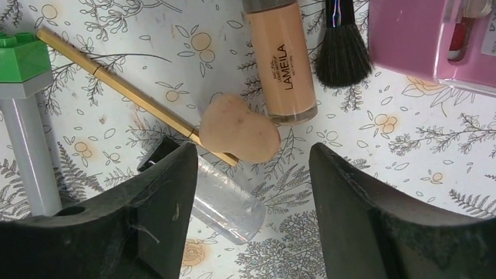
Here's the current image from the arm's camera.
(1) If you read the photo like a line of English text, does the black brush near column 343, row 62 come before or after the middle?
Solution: after
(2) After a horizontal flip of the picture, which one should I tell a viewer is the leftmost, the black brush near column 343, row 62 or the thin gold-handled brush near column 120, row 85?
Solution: the black brush
